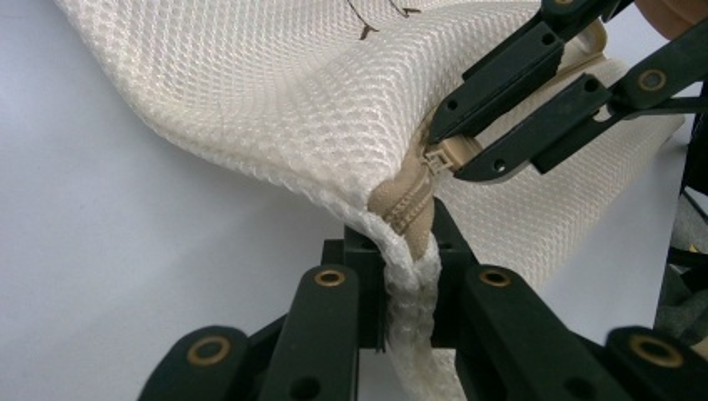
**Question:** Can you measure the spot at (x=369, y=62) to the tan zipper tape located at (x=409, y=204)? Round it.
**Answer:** 5 centimetres

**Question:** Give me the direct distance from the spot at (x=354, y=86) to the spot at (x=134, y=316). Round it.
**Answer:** 9 centimetres

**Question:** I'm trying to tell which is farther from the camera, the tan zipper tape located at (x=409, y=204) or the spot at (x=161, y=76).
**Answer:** the spot at (x=161, y=76)

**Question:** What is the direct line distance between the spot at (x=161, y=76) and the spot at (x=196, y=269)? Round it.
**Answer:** 7 centimetres

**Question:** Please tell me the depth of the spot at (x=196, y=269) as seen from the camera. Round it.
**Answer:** 11 centimetres

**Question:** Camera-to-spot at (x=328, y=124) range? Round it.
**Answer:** 9 centimetres

